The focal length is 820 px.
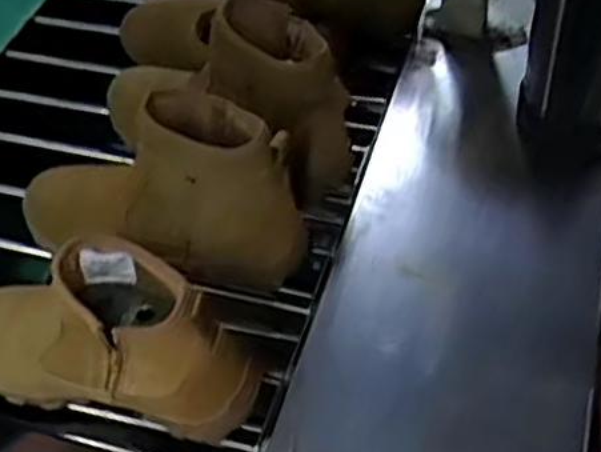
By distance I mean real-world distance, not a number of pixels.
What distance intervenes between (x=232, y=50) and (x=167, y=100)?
0.092 meters

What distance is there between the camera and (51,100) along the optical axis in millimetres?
1027

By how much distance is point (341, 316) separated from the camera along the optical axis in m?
0.728

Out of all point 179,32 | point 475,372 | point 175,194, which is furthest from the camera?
point 179,32

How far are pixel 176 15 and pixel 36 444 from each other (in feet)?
1.917

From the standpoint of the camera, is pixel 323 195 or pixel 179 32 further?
pixel 179 32

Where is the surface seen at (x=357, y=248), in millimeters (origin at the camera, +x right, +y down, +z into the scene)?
(55, 22, 777)

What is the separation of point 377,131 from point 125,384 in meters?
0.385

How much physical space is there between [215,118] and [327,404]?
0.860ft

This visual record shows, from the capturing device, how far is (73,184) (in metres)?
0.766

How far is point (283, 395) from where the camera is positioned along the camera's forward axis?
703 mm

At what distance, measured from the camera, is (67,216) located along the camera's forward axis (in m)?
0.779

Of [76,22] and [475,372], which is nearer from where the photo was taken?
[475,372]

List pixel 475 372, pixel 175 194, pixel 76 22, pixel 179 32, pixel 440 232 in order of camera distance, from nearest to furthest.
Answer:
pixel 475 372, pixel 175 194, pixel 440 232, pixel 179 32, pixel 76 22

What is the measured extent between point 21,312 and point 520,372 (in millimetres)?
411

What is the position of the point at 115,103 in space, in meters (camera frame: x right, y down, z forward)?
(-0.205, -0.135, 0.922)

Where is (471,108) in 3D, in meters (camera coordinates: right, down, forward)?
(0.190, -0.131, 0.907)

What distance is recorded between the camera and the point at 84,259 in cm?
62.4

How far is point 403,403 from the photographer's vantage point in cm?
66.0

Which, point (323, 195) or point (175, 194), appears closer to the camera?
point (175, 194)

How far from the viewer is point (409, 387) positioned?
667mm

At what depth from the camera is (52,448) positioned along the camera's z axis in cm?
109.3

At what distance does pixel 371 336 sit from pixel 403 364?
4.1 cm
